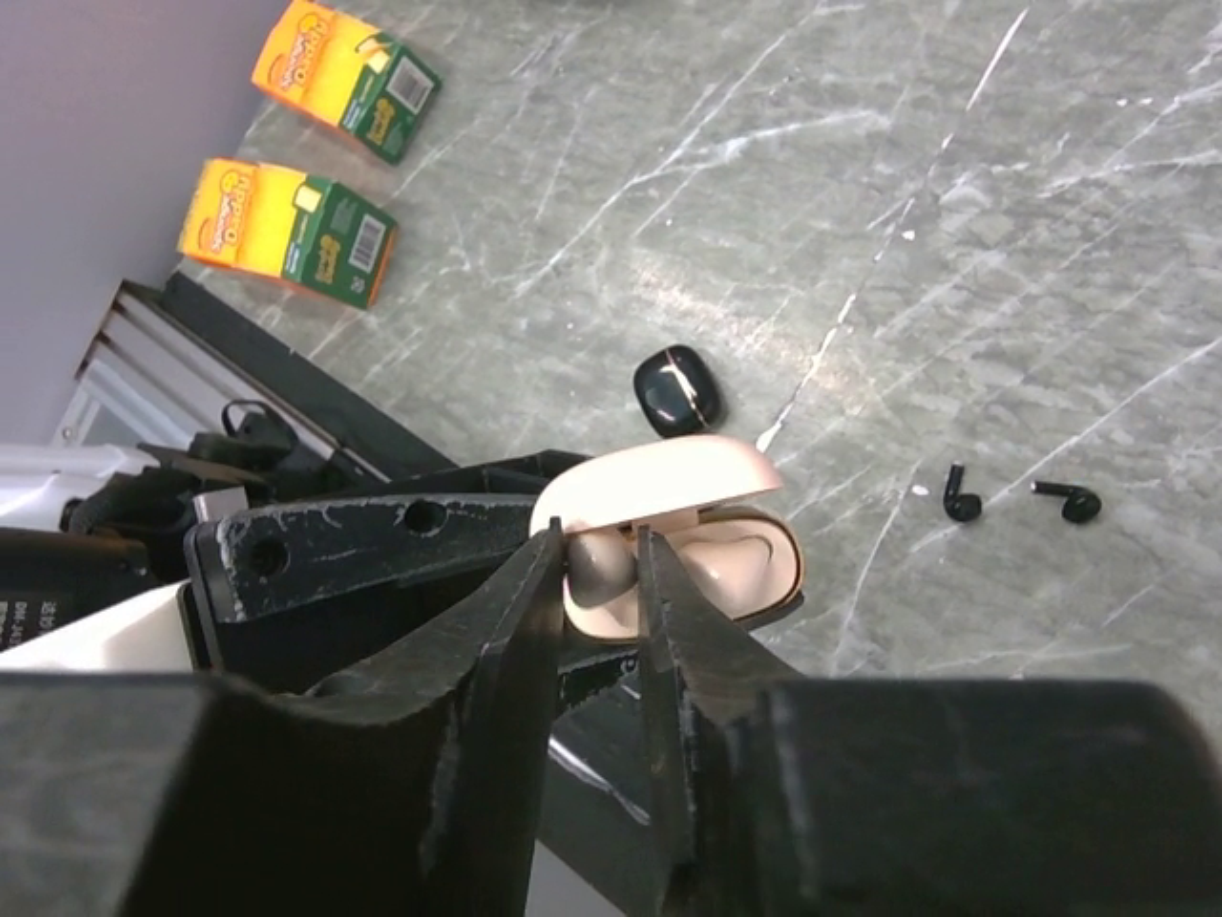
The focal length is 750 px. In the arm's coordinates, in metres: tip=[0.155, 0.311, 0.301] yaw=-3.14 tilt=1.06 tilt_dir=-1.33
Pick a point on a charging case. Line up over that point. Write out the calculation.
Charging case: pixel (676, 488)
Going straight down, the gripper lands at: (820, 553)
Offset right in the picture ≈ 0.016 m (measured in the arm's xy plane; from this camera angle, the point appears left of the landing spot)
Offset up in the picture ≈ 0.011 m
Picture right, in the arm's axes = (cos(yaw), sin(yaw)) = (cos(-3.14), sin(-3.14)) = (-1.000, -0.002)
Picture up, in the arm's axes = (-sin(yaw), cos(yaw)) = (0.002, -1.000)
Move = offset right * picture right + offset up * picture up = 0.016 * (-1.000, -0.002) + 0.011 * (0.002, -1.000) = (-0.016, -0.011) m
Goal = tip + move = (0.155, 0.311) + (-0.016, -0.011) = (0.139, 0.300) m
Distance to move = sqrt((-0.016)^2 + (-0.011)^2) = 0.019 m
Lined up before moving (within 0.02 m)? 0.019 < 0.02, so yes
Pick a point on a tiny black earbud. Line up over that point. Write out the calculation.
Tiny black earbud: pixel (1083, 505)
Going straight down, the gripper lands at: (820, 553)
Offset right in the picture ≈ 0.128 m
Offset up in the picture ≈ 0.024 m
Picture right, in the arm's axes = (cos(yaw), sin(yaw)) = (cos(-3.14), sin(-3.14)) = (-1.000, -0.002)
Picture up, in the arm's axes = (-sin(yaw), cos(yaw)) = (0.002, -1.000)
Move = offset right * picture right + offset up * picture up = 0.128 * (-1.000, -0.002) + 0.024 * (0.002, -1.000) = (-0.128, -0.024) m
Goal = tip + move = (0.155, 0.311) + (-0.128, -0.024) = (0.027, 0.287) m
Distance to move = sqrt((-0.128)^2 + (-0.024)^2) = 0.130 m
Lined up before moving (within 0.02 m)? 0.130 >= 0.02, so no
